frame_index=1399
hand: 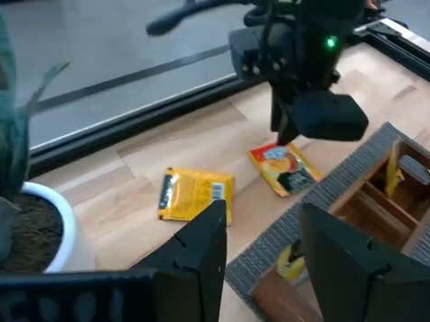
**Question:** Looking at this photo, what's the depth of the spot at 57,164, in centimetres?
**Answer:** About 32 cm.

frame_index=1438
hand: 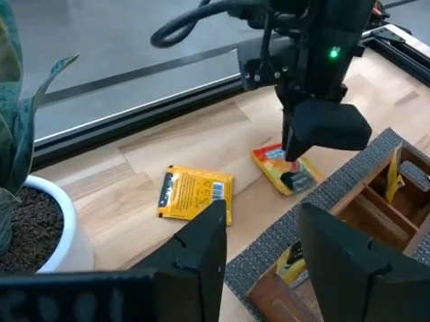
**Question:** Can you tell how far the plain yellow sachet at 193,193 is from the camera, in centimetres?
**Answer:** About 31 cm.

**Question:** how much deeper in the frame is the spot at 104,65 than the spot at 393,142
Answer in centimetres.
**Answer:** About 136 cm.

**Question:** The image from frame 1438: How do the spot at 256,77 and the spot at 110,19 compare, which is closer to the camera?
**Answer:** The spot at 256,77.

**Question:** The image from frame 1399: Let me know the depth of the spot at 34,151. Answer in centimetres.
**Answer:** About 31 cm.

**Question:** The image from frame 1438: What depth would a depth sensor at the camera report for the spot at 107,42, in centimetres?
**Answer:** About 193 cm.

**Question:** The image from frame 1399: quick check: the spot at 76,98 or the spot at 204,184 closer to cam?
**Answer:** The spot at 204,184.

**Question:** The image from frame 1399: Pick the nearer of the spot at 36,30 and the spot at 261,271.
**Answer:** The spot at 261,271.

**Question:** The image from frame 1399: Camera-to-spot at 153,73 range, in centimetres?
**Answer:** About 182 cm.

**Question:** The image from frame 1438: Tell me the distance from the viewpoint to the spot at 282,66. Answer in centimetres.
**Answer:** About 26 cm.

